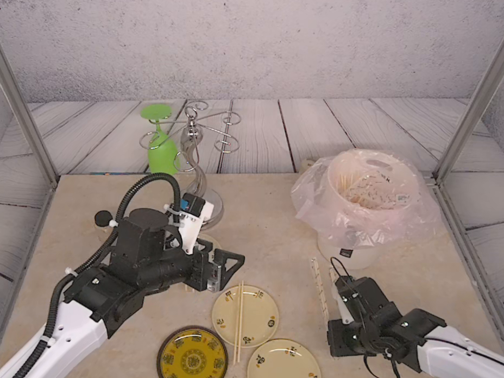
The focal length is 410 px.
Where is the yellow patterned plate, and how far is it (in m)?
(193, 361), 0.874 m
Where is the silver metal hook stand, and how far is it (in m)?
(195, 116), 0.910 m
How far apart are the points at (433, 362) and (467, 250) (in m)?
0.668
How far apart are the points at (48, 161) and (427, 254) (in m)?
1.088
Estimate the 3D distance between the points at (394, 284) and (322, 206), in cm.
28.9
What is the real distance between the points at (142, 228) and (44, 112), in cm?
72.5
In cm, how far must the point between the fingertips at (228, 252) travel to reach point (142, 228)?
22.5
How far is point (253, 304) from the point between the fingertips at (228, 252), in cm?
26.3
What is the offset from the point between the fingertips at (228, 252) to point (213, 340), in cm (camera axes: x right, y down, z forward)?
-3.3, 21.1, 16.4
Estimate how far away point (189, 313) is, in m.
0.953
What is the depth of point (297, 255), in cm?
105.6
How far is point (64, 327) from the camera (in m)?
0.491
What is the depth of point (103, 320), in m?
0.503
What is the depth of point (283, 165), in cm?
124.5
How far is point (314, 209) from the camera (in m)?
0.888
